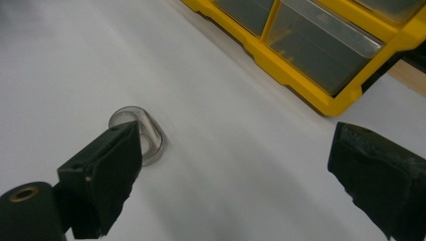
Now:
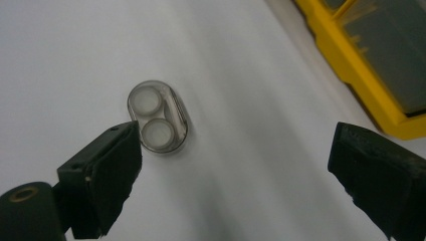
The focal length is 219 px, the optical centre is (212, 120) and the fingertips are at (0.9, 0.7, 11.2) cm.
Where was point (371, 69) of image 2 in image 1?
[299, 71]
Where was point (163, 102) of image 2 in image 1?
[139, 122]
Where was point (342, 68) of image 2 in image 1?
[278, 75]
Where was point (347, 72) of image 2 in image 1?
[283, 77]
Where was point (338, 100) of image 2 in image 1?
[283, 99]
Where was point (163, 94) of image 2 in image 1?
[138, 116]
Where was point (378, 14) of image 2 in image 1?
[294, 34]
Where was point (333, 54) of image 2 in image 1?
[269, 67]
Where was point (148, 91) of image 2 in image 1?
[126, 115]
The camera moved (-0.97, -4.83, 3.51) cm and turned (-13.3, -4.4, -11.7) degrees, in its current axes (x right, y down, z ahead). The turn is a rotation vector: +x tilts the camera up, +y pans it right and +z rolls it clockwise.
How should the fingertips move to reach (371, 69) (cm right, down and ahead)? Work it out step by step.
Same point in image 1: (299, 71)
Lens distortion: small
Corrected for the turn = (299, 71) rotated by (13.3, 4.4, 11.7) degrees = (341, 34)
Parallax in y = 34 - 69 = -35 px
Pixels from centre = 34 - 120 = -86 px
Depth = (focal length * move down - pixels from centre * move ahead) / parallax = (219 * (-4.83) - (-86) * 3.51) / (-35) = (-1057.77 - (-301.86)) / (-35) = -755.91 / (-35) = 21.6 cm
Right of the camera ≈ 15.8 cm
Down from the camera ≈ -5.1 cm
From the fingertips = (right, down, depth) - fingertips = (15.8, -5.1, 21.6) - (0.9, 0.7, 11.2) = (14.9, -5.8, 10.4) cm
Between the fingers? no
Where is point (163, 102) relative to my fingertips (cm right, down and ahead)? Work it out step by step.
Same point in image 1: (139, 122)
Lens distortion: small
Corrected for the turn = (139, 122) rotated by (13.3, 4.4, 11.7) degrees = (162, 58)
Parallax in y = 58 - 102 = -44 px
Pixels from centre = 58 - 120 = -62 px
Depth = (focal length * move down - pixels from centre * move ahead) / parallax = (219 * (-4.83) - (-62) * 3.51) / (-44) = (-1057.77 - (-217.62)) / (-44) = -840.15 / (-44) = 19.1 cm
Right of the camera = (x - centre x) * depth / focal length = (163 - 212) * 19.1 / 219 = -4.3 cm
Down from the camera = (y - centre y) * depth / focal length = (102 - 120) * 19.1 / 219 = -1.6 cm
From the fingertips = (right, down, depth) - fingertips = (-4.3, -1.6, 19.1) - (0.9, 0.7, 11.2) = (-5.2, -2.3, 7.9) cm
Between the fingers? no
